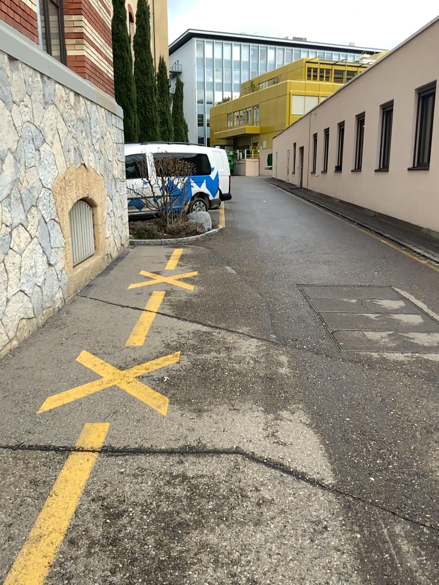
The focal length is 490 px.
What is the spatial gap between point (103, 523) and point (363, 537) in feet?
3.67

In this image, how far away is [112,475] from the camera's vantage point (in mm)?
2434

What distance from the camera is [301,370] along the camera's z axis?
3711 millimetres

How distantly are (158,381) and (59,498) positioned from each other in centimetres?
125

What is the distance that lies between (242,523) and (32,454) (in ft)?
3.94

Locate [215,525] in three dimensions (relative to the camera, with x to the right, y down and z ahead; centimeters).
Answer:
(-2, 104, 211)

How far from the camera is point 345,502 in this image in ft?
7.45

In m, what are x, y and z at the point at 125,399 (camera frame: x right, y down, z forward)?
(-0.61, 0.74, 3.18)

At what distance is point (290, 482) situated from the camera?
2.40 m

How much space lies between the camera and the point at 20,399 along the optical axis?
318 cm

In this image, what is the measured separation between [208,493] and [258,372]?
142 centimetres

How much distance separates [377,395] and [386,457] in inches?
29.5

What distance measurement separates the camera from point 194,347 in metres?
4.09

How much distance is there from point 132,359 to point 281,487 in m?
1.83

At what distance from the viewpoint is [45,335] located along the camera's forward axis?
170 inches

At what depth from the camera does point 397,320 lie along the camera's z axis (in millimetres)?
4941

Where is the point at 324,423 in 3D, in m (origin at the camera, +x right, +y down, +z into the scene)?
(0.64, 0.83, 2.95)

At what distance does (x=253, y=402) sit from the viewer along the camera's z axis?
3.19m
